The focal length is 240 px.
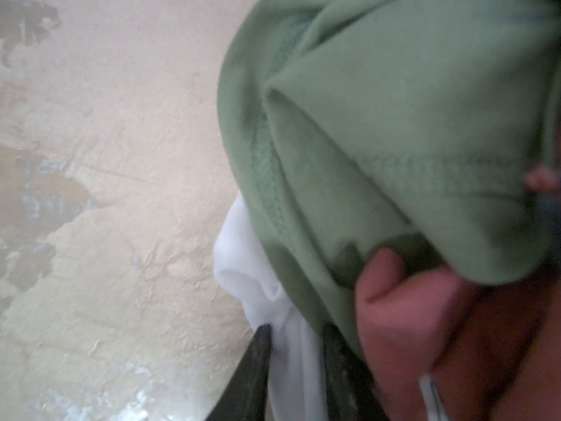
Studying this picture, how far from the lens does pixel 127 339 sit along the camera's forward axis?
10.3 centimetres

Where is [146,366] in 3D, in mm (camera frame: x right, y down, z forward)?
(-54, 60, 102)

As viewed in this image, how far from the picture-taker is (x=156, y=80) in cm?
11.7

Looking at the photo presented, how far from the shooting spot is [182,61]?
118mm

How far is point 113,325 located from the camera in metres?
0.104

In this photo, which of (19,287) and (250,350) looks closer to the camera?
(250,350)

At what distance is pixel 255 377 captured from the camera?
6.9cm

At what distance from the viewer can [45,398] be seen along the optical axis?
0.333ft

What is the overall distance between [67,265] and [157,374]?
0.187 ft

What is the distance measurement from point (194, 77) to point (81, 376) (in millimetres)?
129

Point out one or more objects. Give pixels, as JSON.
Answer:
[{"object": "green garment", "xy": [402, 146]}, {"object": "white cloth", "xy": [246, 269]}]

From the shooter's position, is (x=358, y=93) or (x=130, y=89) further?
(x=130, y=89)

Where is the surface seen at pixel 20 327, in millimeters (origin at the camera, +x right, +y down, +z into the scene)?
(-105, 44, 105)

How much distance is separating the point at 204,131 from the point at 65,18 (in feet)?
0.284

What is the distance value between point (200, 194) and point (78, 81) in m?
0.077

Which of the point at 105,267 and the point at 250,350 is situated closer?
the point at 250,350

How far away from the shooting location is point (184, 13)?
0.397 ft

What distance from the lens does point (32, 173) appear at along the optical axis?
11.2 centimetres
